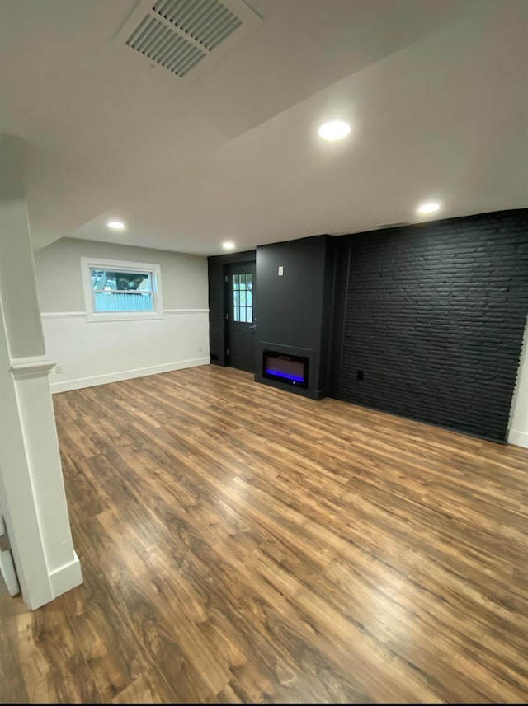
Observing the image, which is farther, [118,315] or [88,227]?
[118,315]

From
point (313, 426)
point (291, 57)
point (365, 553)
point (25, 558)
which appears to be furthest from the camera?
point (313, 426)

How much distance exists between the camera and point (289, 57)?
79cm

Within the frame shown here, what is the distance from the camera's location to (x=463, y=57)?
0.97 metres

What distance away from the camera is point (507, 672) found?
44.1 inches

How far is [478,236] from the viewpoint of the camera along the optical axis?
9.39 ft

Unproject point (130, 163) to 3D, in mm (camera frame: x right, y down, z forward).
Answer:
(-670, -955, 1398)

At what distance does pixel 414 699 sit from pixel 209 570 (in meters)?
0.99

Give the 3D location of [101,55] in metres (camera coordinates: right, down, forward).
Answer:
(-0.44, -0.81, 0.76)

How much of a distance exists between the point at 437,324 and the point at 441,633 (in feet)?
9.14

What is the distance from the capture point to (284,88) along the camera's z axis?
0.90 metres

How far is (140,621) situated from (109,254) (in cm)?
472

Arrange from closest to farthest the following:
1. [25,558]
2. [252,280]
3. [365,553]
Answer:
[25,558], [365,553], [252,280]

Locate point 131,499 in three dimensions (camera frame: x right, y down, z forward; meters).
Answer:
(-0.97, 1.07, 2.03)

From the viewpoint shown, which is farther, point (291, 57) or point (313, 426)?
point (313, 426)

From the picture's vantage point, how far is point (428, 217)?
9.66 feet

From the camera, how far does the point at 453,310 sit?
10.1ft

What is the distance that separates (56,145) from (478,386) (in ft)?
12.7

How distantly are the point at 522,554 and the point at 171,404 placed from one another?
363 centimetres

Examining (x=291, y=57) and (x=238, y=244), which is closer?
(x=291, y=57)

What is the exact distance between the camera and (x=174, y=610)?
51.6 inches

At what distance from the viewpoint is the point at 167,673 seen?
109 cm

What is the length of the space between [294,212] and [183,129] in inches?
71.0
